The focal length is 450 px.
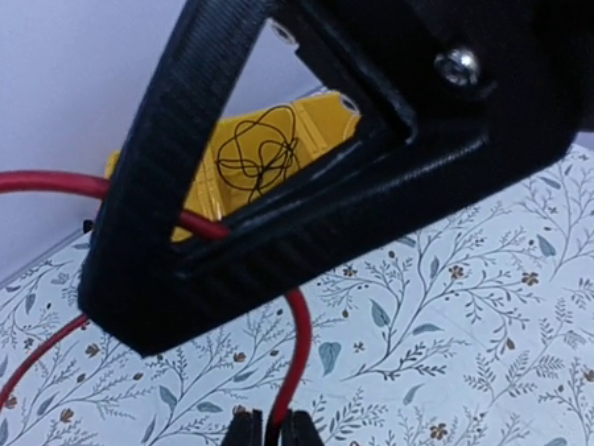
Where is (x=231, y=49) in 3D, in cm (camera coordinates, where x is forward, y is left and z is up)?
(5.1, 0.8, 2.1)

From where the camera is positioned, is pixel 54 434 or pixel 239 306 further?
pixel 54 434

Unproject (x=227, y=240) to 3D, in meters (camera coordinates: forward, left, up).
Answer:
(0.065, 0.010, -0.003)

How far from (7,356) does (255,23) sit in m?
0.502

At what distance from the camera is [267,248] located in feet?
0.205

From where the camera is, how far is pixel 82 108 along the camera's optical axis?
0.506 m

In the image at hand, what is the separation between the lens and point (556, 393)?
0.311 meters

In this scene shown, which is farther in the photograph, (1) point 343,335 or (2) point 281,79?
(2) point 281,79

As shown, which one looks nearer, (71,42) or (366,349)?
(366,349)

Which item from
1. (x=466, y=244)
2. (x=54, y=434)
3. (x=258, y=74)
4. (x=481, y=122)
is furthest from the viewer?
(x=258, y=74)

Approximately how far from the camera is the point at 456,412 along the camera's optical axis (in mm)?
320

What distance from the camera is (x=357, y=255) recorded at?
0.066m

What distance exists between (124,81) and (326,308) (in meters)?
0.380

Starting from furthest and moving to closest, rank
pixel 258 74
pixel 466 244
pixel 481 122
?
pixel 258 74, pixel 466 244, pixel 481 122

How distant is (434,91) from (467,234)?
0.423 metres

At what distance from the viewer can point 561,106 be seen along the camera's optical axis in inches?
2.31

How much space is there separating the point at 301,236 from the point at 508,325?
0.370m

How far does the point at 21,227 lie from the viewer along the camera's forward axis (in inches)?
20.14

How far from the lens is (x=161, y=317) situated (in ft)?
0.207

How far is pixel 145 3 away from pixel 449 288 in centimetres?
48.5

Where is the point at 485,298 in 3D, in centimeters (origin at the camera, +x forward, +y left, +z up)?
(39.2, -17.5, -7.2)

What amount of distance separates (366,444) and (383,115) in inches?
11.98

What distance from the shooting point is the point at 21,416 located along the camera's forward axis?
35.3 cm
